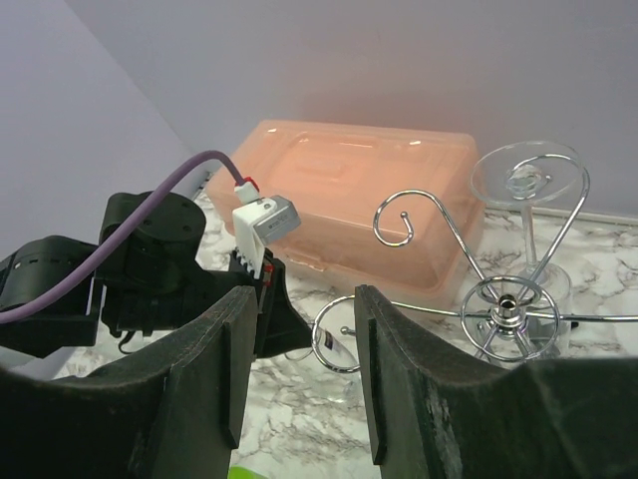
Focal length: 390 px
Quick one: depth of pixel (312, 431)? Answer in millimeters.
565 millimeters
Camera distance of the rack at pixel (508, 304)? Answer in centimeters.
23.4 centimeters
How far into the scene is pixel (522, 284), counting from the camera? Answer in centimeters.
24.9 centimeters
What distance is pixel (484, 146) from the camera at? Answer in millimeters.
605 millimeters
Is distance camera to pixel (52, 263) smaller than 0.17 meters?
no
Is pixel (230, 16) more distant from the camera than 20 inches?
yes
